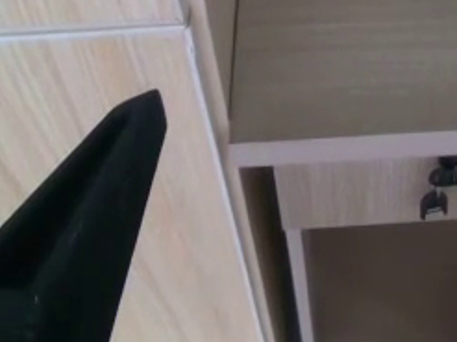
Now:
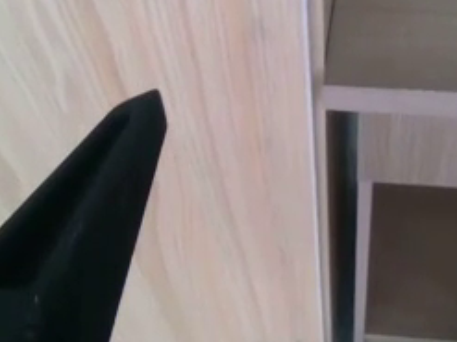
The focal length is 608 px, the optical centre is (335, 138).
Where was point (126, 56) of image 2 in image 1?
[4, 139]
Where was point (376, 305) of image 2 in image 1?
[325, 340]
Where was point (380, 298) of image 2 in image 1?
[329, 328]
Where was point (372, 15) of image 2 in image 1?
[277, 58]
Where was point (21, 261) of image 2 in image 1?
on the gripper
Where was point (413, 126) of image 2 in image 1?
[333, 171]
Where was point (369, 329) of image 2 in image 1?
out of view
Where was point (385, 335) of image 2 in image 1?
out of view
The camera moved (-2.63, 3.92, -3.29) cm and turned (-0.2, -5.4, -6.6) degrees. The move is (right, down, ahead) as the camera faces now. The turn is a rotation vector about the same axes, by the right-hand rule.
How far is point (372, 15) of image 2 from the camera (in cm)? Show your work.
Match in image 1: (277, 58)
Lens distortion: small
With the camera's turn undone = (277, 58) rotated by (0.2, 5.4, 6.6) degrees = (344, 53)
Disparity in y = 53 - 15 = 38 px
Pixels from centre = 53 - 138 = -85 px
Depth = (focal length * move down - pixels from centre * move ahead) / disparity = (608 * 3.92 - (-85) * (-3.29)) / 38 = (2383.36 - 279.65) / 38 = 2103.71 / 38 = 55.4 cm
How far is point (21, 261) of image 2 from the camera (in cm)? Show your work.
Match in image 1: it moves with the camera, so can't triangulate
Depth: about 8.8 cm
